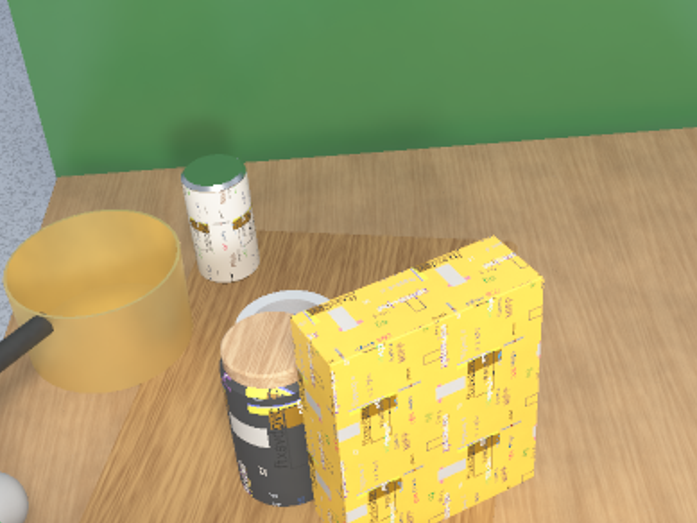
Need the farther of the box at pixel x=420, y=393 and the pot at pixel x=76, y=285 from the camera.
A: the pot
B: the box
A
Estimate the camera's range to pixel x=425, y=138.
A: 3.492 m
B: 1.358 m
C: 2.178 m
B
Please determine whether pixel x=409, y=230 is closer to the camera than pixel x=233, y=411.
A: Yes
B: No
B
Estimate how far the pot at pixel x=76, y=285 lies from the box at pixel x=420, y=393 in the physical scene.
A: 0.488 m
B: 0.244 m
A
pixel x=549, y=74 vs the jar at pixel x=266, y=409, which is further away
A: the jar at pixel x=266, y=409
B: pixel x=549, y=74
B
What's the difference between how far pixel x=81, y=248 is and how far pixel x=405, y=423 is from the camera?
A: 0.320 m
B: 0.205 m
A
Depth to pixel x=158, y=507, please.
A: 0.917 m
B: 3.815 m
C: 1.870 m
A
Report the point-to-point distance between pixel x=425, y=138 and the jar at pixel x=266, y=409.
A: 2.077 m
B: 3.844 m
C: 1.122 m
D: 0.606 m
D
